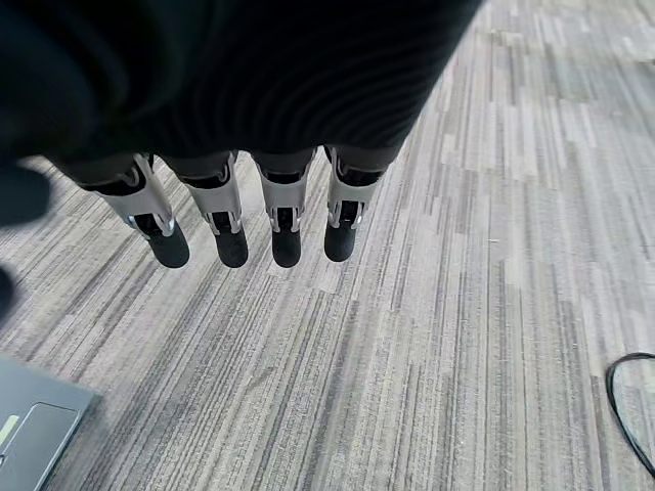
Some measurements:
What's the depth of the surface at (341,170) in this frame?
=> The surface at (341,170) sits about 0.092 meters away.
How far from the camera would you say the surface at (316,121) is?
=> I'd say 0.063 meters.
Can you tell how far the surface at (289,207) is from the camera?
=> It's about 0.130 meters away.
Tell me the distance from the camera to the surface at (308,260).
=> Somewhere near 0.589 meters.
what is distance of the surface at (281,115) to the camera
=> The surface at (281,115) sits about 0.057 meters away.
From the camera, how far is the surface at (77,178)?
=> Close to 0.069 meters.
